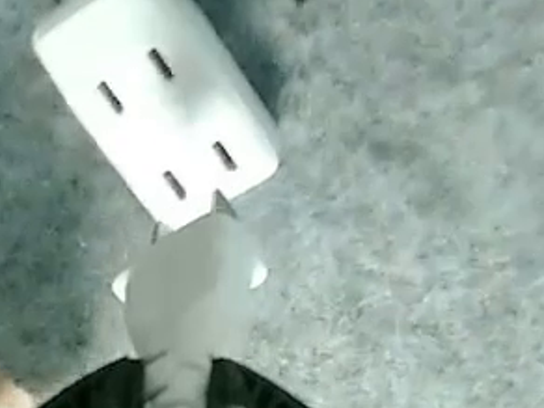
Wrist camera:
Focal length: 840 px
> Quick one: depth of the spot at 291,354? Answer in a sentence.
The spot at 291,354 appears at a camera distance of 210 mm.
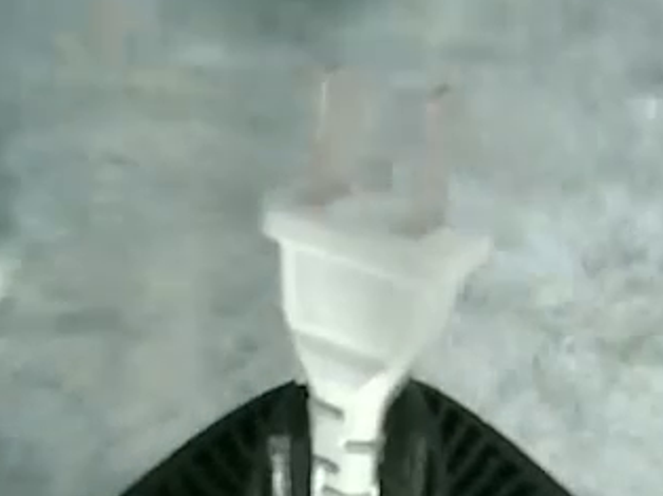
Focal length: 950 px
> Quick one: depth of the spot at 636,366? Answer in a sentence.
The spot at 636,366 appears at a camera distance of 180 mm.
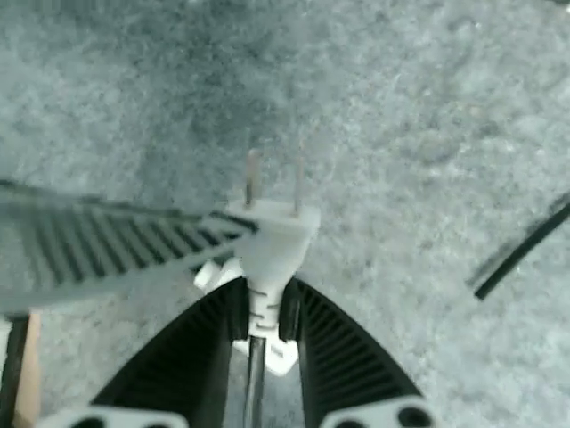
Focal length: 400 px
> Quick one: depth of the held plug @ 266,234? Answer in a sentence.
The held plug @ 266,234 appears at a camera distance of 118 mm.
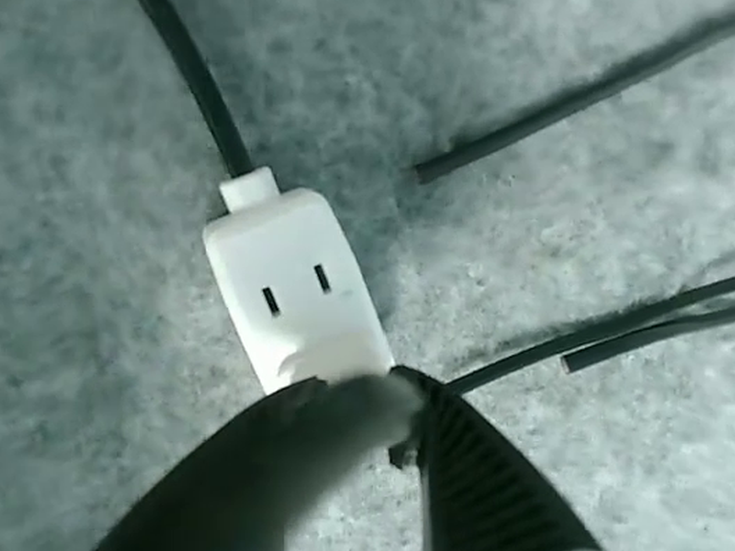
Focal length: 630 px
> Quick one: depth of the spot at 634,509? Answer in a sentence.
The spot at 634,509 appears at a camera distance of 167 mm.
